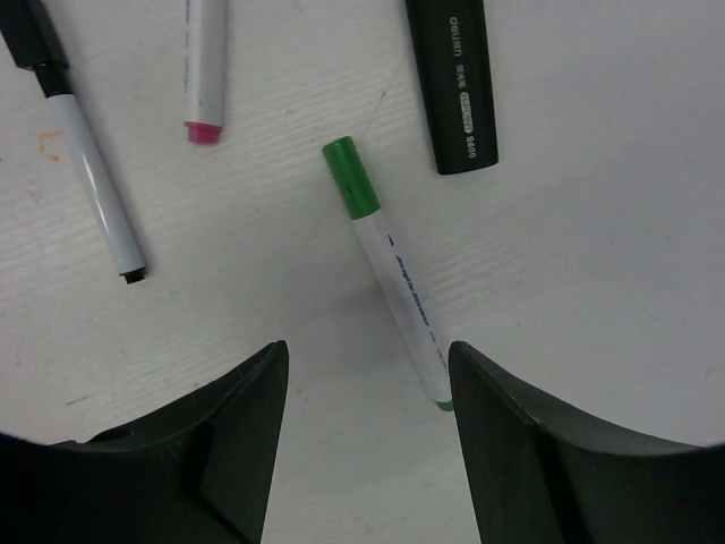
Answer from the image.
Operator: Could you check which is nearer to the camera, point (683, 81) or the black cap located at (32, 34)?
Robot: The black cap located at (32, 34).
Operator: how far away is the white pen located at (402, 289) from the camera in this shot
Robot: 0.188 m.
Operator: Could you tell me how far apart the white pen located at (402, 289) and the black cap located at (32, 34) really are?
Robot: 0.160 m.
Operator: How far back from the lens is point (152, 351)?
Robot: 0.189 m.
